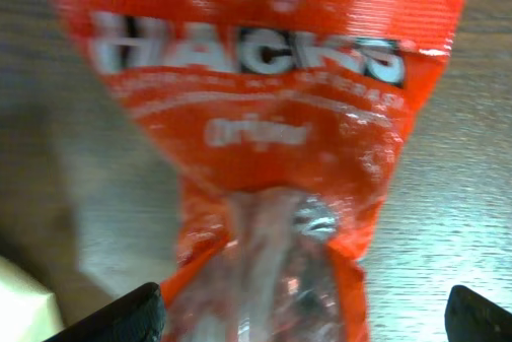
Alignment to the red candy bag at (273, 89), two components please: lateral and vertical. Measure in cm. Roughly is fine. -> left by 1 centimeter and up by 5 centimeters
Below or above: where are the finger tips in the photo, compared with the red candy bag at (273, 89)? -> below
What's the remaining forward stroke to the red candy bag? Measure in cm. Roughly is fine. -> 4 centimeters
